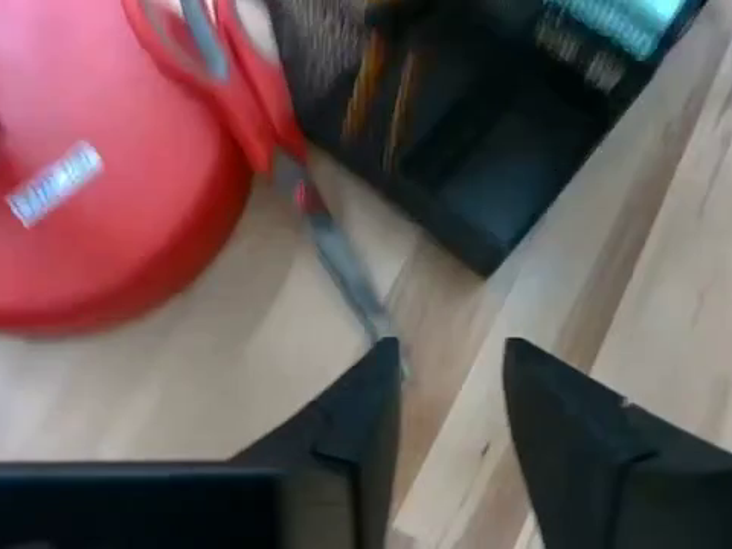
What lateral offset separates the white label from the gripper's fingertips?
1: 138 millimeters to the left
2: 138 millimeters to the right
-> 1: 138 millimeters to the left
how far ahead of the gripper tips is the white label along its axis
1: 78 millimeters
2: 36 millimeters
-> 1: 78 millimeters
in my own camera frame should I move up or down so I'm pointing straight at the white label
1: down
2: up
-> 2: up
